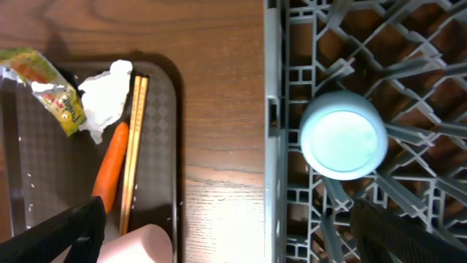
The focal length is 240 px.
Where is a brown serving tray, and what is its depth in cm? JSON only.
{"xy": [54, 161], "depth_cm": 36.4}
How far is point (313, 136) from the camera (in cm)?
16.9
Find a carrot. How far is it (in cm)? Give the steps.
Pixel: (104, 190)
Edge pixels: (101, 164), (120, 168)
Size in the image = √((120 − 101)² + (168 − 164)²) = 19 px
Physical size ≈ 2.6 cm
Depth = focal length × physical size / size in the image = 240 × 2.6 / 19 = 32.8 cm
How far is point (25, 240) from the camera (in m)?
0.060
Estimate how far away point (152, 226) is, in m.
0.311
